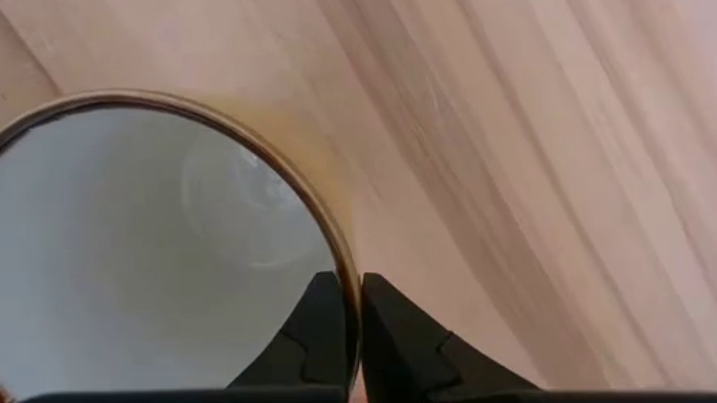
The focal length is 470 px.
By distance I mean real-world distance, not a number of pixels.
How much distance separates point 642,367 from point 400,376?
0.726 feet

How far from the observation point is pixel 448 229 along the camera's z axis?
0.219m

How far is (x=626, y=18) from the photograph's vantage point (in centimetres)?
20.0

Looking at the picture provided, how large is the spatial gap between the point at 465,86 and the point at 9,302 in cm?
18.0

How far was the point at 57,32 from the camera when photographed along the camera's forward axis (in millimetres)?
194

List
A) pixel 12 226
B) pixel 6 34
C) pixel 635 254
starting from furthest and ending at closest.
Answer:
pixel 635 254 → pixel 6 34 → pixel 12 226

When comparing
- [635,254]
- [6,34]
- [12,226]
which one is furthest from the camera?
[635,254]

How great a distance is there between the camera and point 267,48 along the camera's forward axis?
0.650 feet

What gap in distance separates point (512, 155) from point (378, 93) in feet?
0.212

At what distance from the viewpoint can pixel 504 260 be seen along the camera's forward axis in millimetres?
223

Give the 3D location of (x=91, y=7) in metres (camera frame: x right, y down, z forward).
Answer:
(-0.114, -0.083, 0.192)

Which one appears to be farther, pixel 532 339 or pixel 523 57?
pixel 532 339

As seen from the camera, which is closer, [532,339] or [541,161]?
[541,161]

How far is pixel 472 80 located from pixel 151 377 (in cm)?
16.6

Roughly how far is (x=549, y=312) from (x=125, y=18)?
23.5 cm

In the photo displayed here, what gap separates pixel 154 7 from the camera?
193mm

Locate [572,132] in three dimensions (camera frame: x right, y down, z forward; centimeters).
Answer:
(9.2, -2.9, 21.1)

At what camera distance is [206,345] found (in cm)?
14.1

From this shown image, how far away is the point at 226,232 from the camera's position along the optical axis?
6.66 inches

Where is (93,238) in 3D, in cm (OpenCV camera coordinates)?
(-7.9, 1.1, 13.2)

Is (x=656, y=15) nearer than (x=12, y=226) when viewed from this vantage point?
No

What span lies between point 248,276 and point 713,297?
0.709 ft

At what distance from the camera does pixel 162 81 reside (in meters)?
0.200
